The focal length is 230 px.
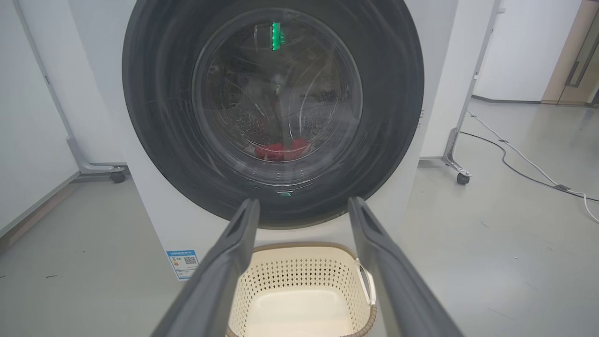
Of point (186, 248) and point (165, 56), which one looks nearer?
point (165, 56)

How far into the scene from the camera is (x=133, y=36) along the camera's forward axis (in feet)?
0.963

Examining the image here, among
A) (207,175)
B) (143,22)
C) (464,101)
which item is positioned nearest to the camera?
(143,22)

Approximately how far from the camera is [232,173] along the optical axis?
0.437 meters

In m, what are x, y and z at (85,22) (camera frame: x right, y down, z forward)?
(-0.298, -0.215, 0.293)

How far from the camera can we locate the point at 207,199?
43.7 centimetres

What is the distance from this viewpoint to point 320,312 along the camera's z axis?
0.499 m

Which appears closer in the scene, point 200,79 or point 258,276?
point 200,79

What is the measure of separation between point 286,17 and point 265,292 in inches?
21.96

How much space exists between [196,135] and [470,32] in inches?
42.49

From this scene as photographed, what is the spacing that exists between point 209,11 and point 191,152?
0.218 m

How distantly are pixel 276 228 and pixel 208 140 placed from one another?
0.700 feet

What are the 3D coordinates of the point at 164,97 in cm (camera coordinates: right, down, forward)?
(-21.4, -12.7, 35.3)

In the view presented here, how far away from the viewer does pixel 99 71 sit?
1.061 feet

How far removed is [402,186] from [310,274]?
0.970 feet

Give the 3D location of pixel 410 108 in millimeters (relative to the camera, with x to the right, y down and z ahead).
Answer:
(174, -110, 358)

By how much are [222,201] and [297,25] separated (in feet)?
1.091

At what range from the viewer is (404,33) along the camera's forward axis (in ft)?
1.030

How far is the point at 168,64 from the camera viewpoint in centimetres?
33.2

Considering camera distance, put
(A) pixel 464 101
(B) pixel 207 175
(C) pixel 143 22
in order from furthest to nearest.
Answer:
(A) pixel 464 101 → (B) pixel 207 175 → (C) pixel 143 22

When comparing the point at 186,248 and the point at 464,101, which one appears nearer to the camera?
the point at 186,248

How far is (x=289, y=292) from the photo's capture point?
540 millimetres

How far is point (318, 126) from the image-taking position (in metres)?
0.450
